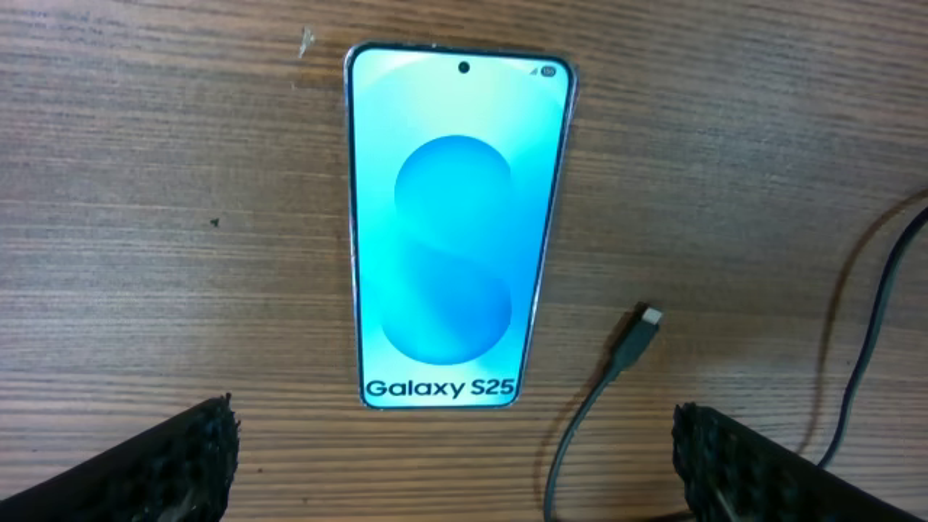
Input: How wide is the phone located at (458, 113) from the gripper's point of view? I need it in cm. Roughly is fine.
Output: 7 cm
